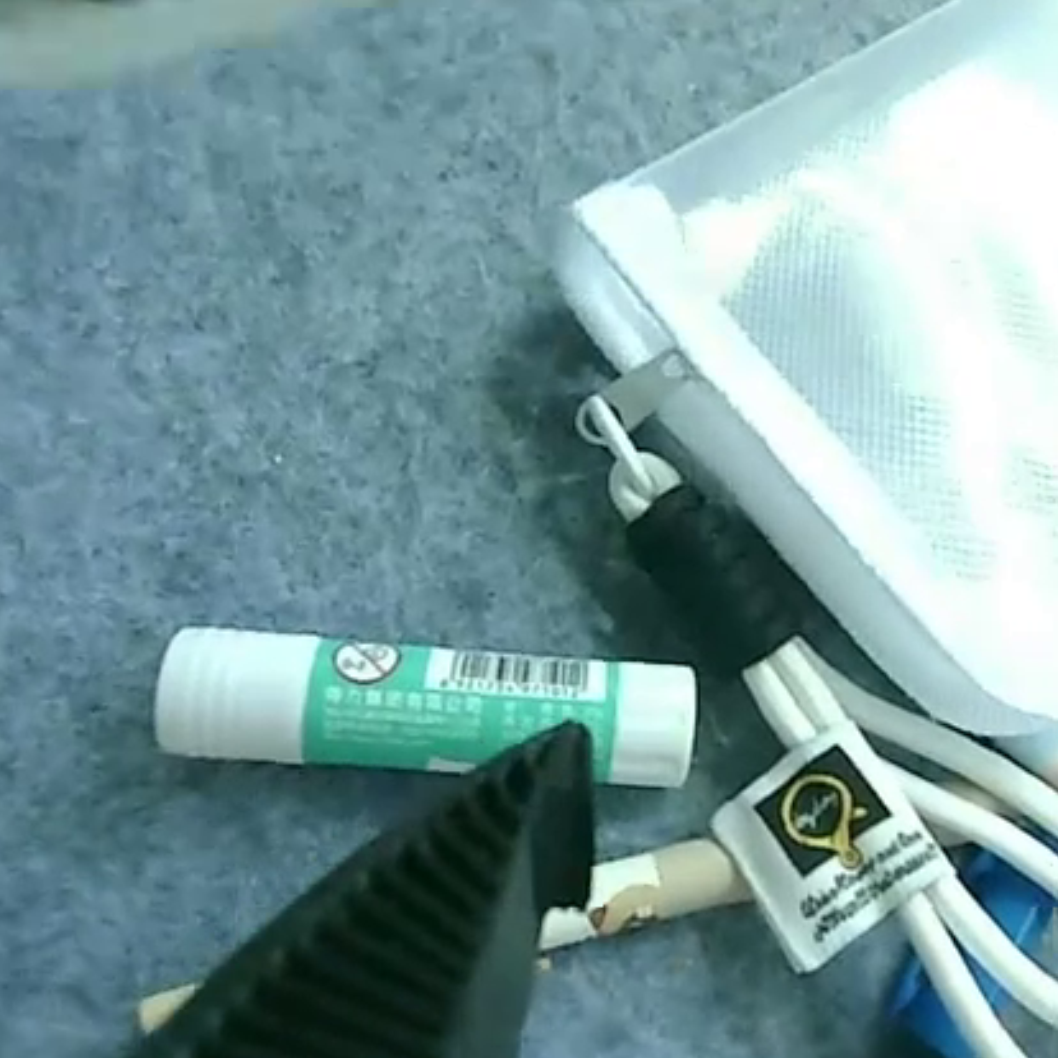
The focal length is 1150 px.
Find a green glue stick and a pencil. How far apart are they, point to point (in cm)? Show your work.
Green glue stick: pixel (430, 698), depth ≈ 17.3 cm
Pencil: pixel (645, 893), depth ≈ 17.6 cm
Gap in the image plane ≈ 4.4 cm
Depth gap = 17.6 - 17.3 = 0.3 cm
Total distance = sqrt(gap in the image plane^2 + depth gap^2) = sqrt(4.4^2 + 0.3^2) = 4.4 cm
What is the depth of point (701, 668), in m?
0.200
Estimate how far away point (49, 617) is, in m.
0.188
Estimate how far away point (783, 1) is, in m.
0.255
